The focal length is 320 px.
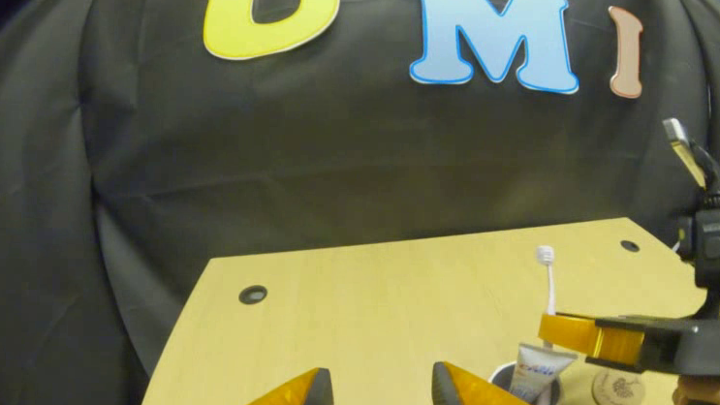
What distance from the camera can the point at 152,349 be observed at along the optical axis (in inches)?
24.93

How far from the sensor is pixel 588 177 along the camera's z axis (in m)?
0.652

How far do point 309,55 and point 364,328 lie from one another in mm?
546

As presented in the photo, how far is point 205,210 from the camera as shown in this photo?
0.608m

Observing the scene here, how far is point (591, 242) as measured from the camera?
1.895 feet

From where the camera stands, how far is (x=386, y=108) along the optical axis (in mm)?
562

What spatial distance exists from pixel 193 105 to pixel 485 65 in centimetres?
59.1

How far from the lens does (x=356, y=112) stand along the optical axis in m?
0.562

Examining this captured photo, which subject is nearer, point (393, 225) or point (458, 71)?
point (458, 71)

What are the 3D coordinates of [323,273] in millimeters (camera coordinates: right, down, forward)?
(-72, 153, 569)

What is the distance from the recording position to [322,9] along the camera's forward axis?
48.8cm

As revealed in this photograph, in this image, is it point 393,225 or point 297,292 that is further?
point 393,225

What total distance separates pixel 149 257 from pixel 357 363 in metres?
0.601

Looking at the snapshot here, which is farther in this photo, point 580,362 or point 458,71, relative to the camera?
point 458,71

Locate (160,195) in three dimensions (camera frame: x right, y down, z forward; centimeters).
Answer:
(-44.3, -3.3, 57.9)

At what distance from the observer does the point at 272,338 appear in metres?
0.404

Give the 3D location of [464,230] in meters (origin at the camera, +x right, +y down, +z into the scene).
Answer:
(0.241, 0.069, 0.674)

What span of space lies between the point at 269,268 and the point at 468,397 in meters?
0.564

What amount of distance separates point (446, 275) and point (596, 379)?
0.335 m

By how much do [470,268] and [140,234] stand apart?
745 millimetres

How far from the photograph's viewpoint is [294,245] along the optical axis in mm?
654
